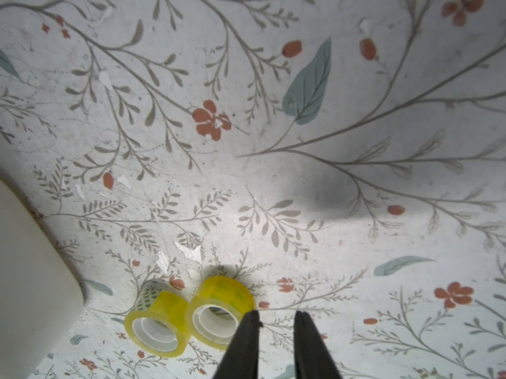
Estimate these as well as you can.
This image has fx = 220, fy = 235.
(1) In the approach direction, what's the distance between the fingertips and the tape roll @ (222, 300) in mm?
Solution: 38 millimeters
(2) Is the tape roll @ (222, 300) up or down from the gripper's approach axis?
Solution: down
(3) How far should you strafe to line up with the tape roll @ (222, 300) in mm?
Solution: left: 37 millimeters
